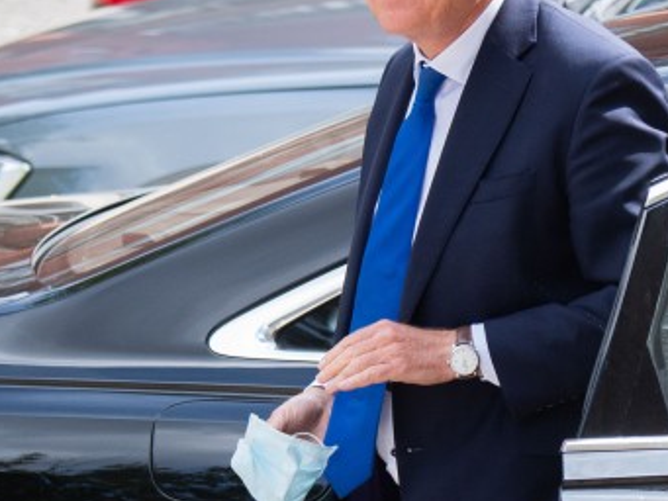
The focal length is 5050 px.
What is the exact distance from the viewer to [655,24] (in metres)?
7.39

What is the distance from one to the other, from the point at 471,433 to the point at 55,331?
1.32 metres

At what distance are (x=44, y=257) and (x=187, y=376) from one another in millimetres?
1114

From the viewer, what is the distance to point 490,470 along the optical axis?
19.7ft

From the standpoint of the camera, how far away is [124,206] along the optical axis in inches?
330

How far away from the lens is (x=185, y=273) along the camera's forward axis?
7.15m

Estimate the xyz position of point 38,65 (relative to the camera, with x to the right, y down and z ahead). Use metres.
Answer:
(-0.71, -0.44, 12.08)

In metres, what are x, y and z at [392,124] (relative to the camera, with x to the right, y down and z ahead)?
(0.07, -0.16, 6.21)

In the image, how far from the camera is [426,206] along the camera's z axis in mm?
5967

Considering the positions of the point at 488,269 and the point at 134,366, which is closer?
the point at 488,269

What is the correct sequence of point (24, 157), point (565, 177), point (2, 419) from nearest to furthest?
point (565, 177), point (2, 419), point (24, 157)

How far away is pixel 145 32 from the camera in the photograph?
1244cm

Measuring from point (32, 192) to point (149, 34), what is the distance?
109 centimetres

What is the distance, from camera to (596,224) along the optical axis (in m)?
5.79

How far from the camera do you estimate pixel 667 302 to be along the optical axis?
19.3 ft

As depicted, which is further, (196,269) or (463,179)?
(196,269)

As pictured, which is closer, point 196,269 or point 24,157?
point 196,269

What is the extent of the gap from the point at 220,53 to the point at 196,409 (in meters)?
4.94

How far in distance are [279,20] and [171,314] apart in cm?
520

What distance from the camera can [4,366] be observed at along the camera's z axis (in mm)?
7121

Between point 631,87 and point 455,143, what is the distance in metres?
0.23

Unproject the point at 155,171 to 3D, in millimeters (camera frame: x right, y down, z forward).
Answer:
(-395, -176, 11205)

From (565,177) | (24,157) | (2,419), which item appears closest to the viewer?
(565,177)
